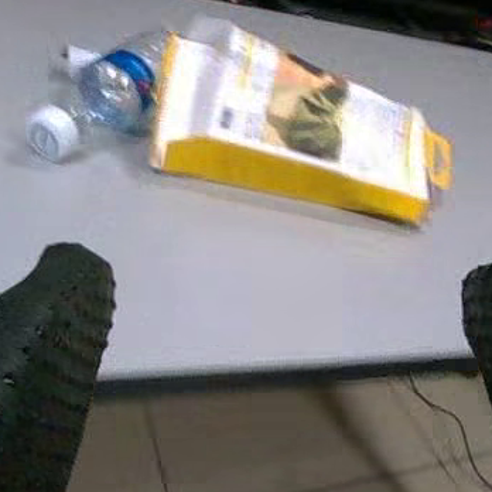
<question>Going by the picture, should the bottle at <108, 92> be shifted right or left to make it less off-centre?</question>
<answer>right</answer>
<question>From the camera's view, which way should the package be slid if it is meant to get closer to the bottle at <108, 92> sideways: left or right?</question>
<answer>left</answer>
